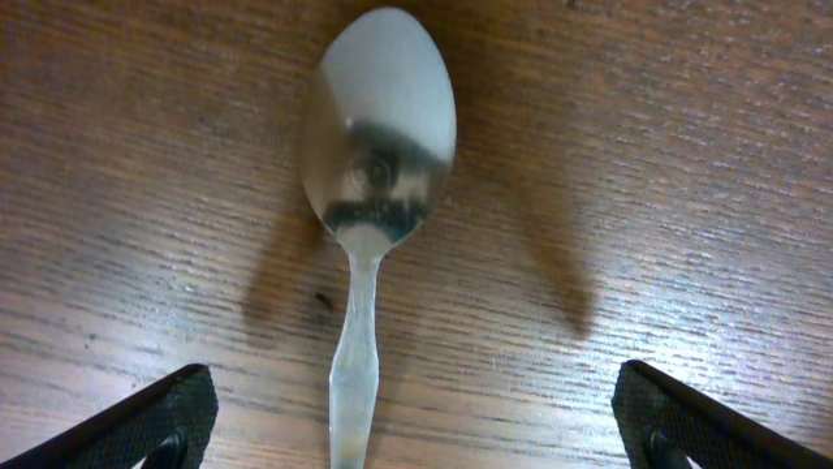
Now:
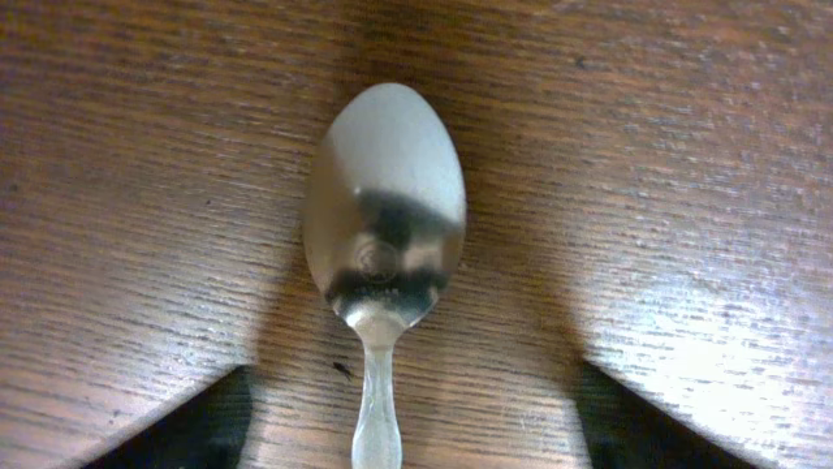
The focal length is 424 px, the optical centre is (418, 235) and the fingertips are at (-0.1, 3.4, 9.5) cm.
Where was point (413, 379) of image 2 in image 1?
[392, 313]
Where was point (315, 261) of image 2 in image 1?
[306, 179]
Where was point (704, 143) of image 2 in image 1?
[680, 94]
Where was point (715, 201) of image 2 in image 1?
[684, 151]
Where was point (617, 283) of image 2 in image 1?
[592, 226]
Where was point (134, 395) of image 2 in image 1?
[112, 319]
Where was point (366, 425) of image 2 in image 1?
[346, 346]
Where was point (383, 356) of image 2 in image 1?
[368, 276]
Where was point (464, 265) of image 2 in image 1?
[448, 199]
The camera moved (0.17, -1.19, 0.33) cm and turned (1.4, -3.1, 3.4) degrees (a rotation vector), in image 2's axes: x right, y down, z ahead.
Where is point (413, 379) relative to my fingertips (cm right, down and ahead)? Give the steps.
In image 1: (392, 313)
Lens distortion: small
Corrected for the turn = (392, 313) rotated by (-1.4, 3.1, -3.4) degrees = (420, 324)
Disparity in y = 324 - 379 = -55 px
Pixels from centre = 324 - 235 = 89 px
Depth = (focal length * move down - pixels from centre * move ahead) / disparity = (424 * (-1.19) - 89 * 0.33) / (-55) = (-504.56 - 29.37) / (-55) = -533.93 / (-55) = 9.7 cm
Right of the camera = (x - centre x) * depth / focal length = (413 - 418) * 9.7 / 424 = -0.1 cm
Down from the camera = (y - centre y) * depth / focal length = (379 - 235) * 9.7 / 424 = 3.3 cm
Offset = (right, down, depth) - fingertips = (-0.1, 3.3, 9.7) - (-0.1, 3.4, 9.5) = (0.0, -0.1, 0.2) cm
Between the fingers? yes
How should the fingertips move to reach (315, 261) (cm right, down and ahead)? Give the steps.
In image 1: (306, 179)
Lens distortion: small
Corrected for the turn = (306, 179) rotated by (-1.4, 3.1, -3.4) degrees = (328, 196)
Disparity in y = 196 - 261 = -65 px
Pixels from centre = 196 - 235 = -39 px
Depth = (focal length * move down - pixels from centre * move ahead) / disparity = (424 * (-1.19) - (-39) * 0.33) / (-65) = (-504.56 - (-12.87)) / (-65) = -491.69 / (-65) = 7.6 cm
Right of the camera = (x - centre x) * depth / focal length = (315 - 418) * 7.6 / 424 = -1.8 cm
Down from the camera = (y - centre y) * depth / focal length = (261 - 235) * 7.6 / 424 = 0.5 cm
Offset = (right, down, depth) - fingertips = (-1.8, 0.5, 7.6) - (-0.1, 3.4, 9.5) = (-1.7, -2.9, -1.9) cm
Between the fingers? no
